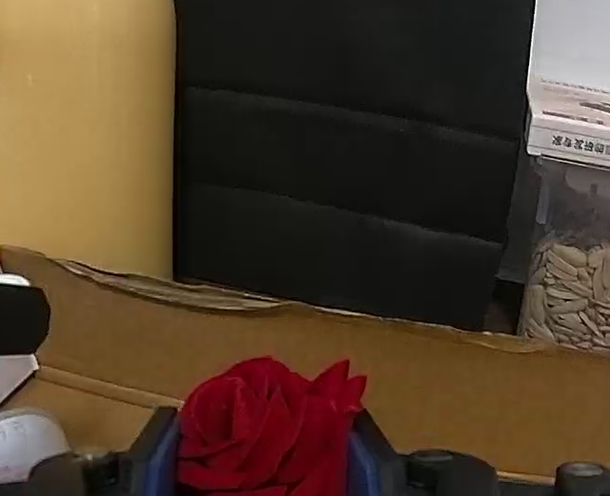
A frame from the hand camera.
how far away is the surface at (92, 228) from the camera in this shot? 13.5 in
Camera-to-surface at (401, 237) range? 16.4 in
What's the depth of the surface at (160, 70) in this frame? 13.8 in
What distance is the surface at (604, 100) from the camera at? 15.9 in
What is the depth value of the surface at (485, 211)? 15.5 in
